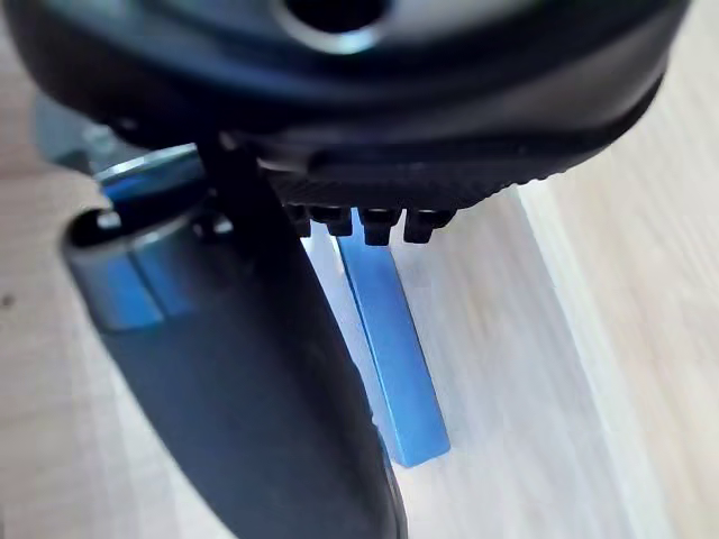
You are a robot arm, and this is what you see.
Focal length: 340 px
### What's the depth of pixel (x=660, y=297) in this frame, in inches?
About 5.4 inches from the camera.

### What's the depth of pixel (x=264, y=501) in this frame, in inches?
About 2.6 inches from the camera.

### What's the depth of the blue folder seen at (x=393, y=358) in this frame, in inches?
About 7.2 inches from the camera.

### What's the depth of pixel (x=534, y=72) in this frame, in inches?
About 1.8 inches from the camera.

### What's the depth of pixel (x=285, y=176) in this frame, in inches?
About 2.4 inches from the camera.

### What's the depth of pixel (x=276, y=477) in this frame, in inches?
About 2.5 inches from the camera.

